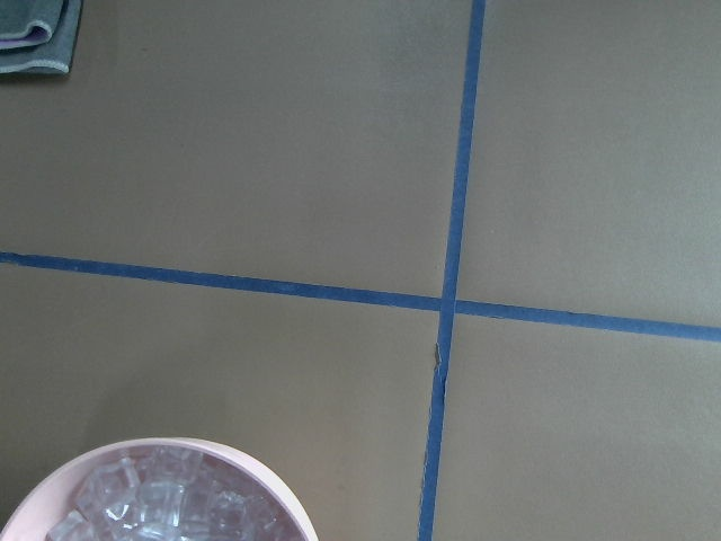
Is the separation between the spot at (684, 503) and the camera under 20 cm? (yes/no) No
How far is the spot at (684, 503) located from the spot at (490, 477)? 13.5 cm
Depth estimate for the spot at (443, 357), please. 38.4 cm
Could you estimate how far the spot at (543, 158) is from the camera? 39.3 cm
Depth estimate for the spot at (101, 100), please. 42.2 cm
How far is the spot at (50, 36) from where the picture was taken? 40.8 cm
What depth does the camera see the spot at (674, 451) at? 36.7 cm
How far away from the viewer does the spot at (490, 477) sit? 37.4 cm
